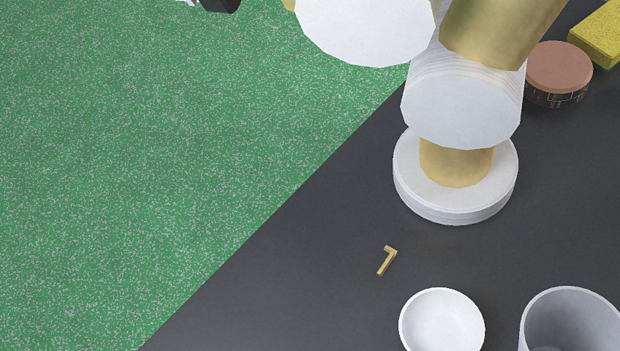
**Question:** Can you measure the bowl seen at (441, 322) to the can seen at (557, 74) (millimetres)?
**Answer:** approximately 334 millimeters

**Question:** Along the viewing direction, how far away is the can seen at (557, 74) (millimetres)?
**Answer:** approximately 810 millimeters

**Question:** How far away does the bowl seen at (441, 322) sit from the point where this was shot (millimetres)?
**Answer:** approximately 692 millimeters

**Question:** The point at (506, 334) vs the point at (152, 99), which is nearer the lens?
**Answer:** the point at (506, 334)

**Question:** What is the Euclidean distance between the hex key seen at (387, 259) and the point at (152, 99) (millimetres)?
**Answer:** approximately 1281 millimeters

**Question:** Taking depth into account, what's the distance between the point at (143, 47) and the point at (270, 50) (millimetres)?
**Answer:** approximately 378 millimeters

